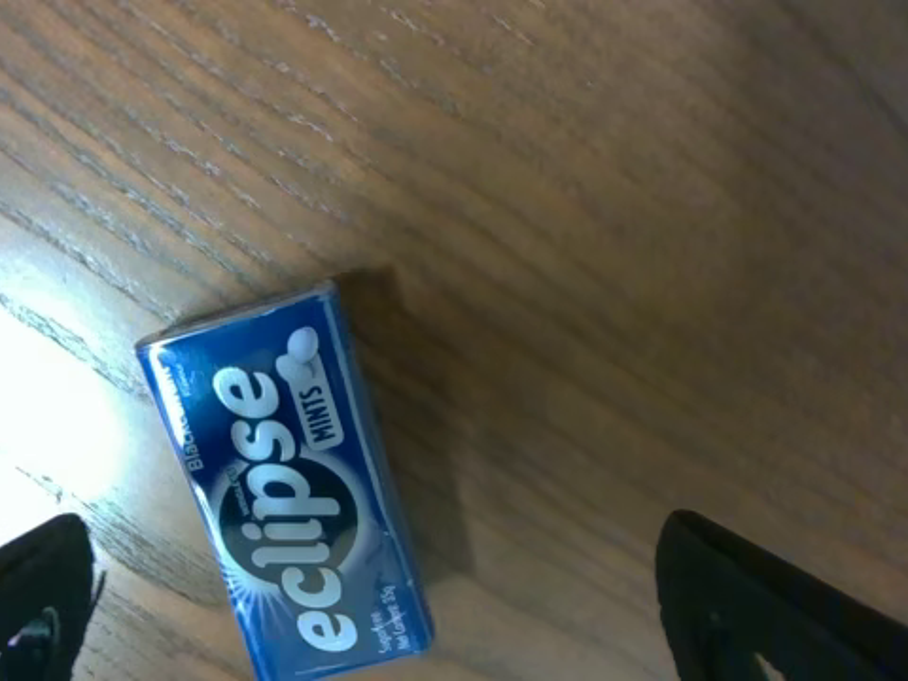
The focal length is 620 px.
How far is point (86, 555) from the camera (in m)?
0.10
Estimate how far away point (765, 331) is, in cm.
13.7
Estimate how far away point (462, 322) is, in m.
0.14
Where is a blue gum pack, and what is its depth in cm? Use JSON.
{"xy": [250, 371], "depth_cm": 11.2}
